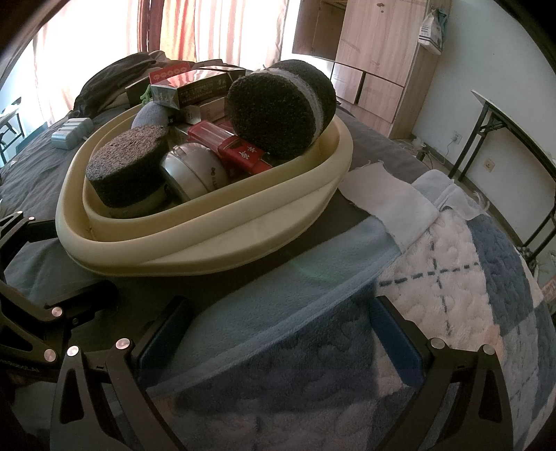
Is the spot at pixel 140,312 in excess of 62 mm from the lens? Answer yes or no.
Yes
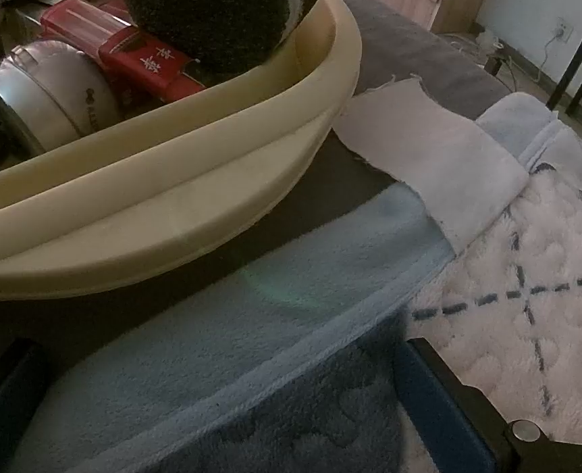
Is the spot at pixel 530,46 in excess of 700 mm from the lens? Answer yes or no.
Yes
